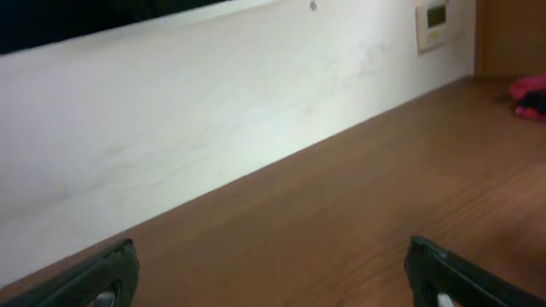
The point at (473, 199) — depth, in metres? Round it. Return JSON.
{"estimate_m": 0.41}
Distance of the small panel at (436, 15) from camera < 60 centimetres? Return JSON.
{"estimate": false}
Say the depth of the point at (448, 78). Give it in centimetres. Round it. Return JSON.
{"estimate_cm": 92}
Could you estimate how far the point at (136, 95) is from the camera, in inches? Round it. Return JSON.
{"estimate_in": 21}
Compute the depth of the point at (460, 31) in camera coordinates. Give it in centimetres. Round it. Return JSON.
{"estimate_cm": 88}
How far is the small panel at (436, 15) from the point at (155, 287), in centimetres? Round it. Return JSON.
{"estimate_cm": 99}
